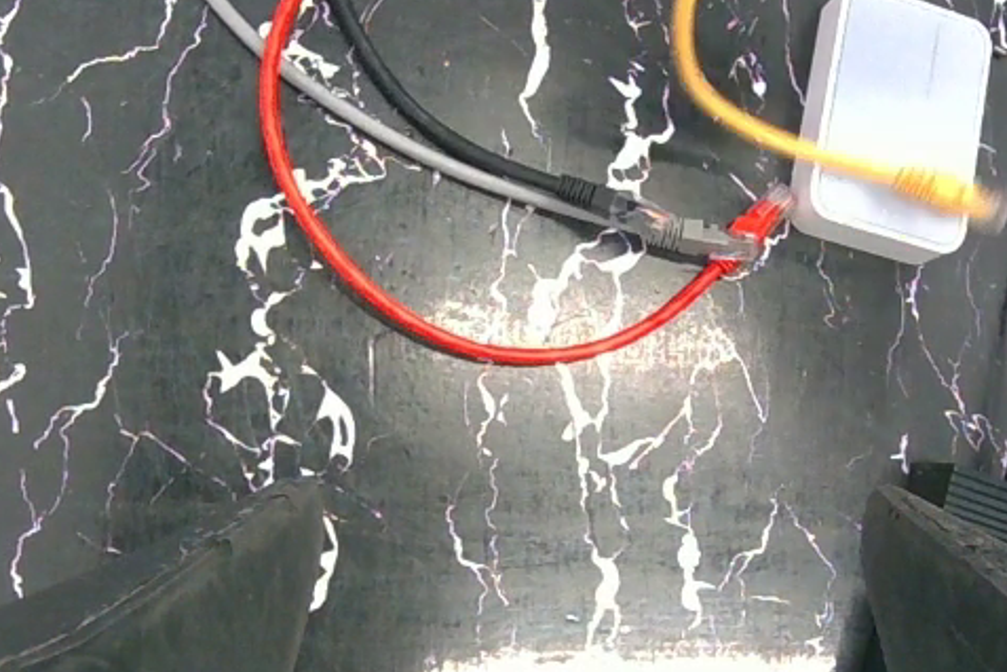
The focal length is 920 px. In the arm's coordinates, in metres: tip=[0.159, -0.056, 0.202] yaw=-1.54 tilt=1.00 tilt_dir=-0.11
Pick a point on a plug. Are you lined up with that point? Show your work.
Plug: at (965, 197)
Spot straight below the gripper: (481, 497)
Offset right in the picture ≈ 0.192 m
Offset up in the picture ≈ 0.121 m
Picture right, in the arm's axes = (cos(yaw), sin(yaw)) = (cos(-1.54), sin(-1.54)) = (0.031, -1.000)
Picture up, in the arm's axes = (-sin(yaw), cos(yaw)) = (1.000, 0.031)
Move = offset right · picture right + offset up · picture up = 0.192 · (0.031, -1.000) + 0.121 · (1.000, 0.031) = (0.127, -0.188) m
Target = tip + move = (0.159, -0.056) + (0.127, -0.188) = (0.286, -0.244) m
Length of the move = √(0.127² + (-0.188)²) = 0.227 m
Lined up (within 0.02 m)? 0.227 ≥ 0.02, so no
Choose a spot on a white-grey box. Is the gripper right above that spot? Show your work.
White-grey box: at (889, 117)
Spot straight below the gripper: (481, 497)
Offset right in the picture ≈ 0.159 m
Offset up in the picture ≈ 0.152 m
Picture right, in the arm's axes = (cos(yaw), sin(yaw)) = (cos(-1.54), sin(-1.54)) = (0.031, -1.000)
Picture up, in the arm's axes = (-sin(yaw), cos(yaw)) = (1.000, 0.031)
Move = offset right · picture right + offset up · picture up = 0.159 · (0.031, -1.000) + 0.152 · (1.000, 0.031) = (0.157, -0.154) m
Target = tip + move = (0.159, -0.056) + (0.157, -0.154) = (0.316, -0.210) m
Length of the move = √(0.157² + (-0.154)²) = 0.220 m
Lined up (within 0.02 m)? 0.220 ≥ 0.02, so no
